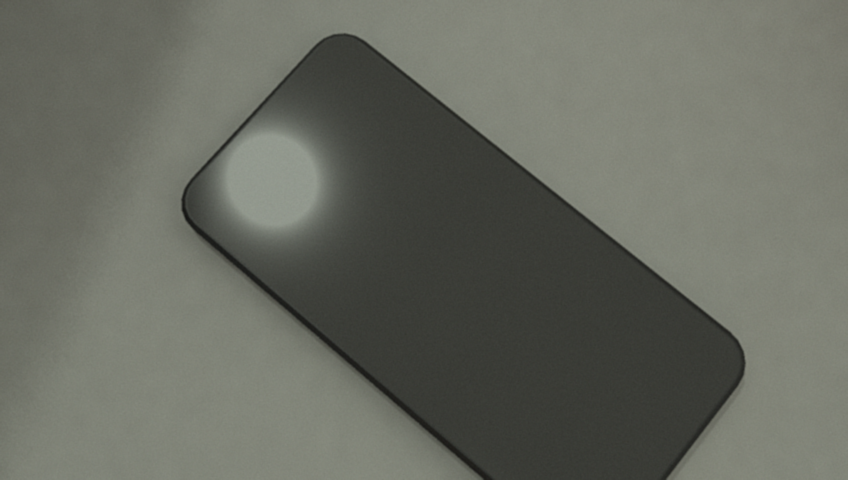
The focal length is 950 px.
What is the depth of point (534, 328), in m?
0.246
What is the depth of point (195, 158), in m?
0.264
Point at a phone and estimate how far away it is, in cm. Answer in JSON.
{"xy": [459, 278], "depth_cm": 24.9}
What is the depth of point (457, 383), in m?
0.243
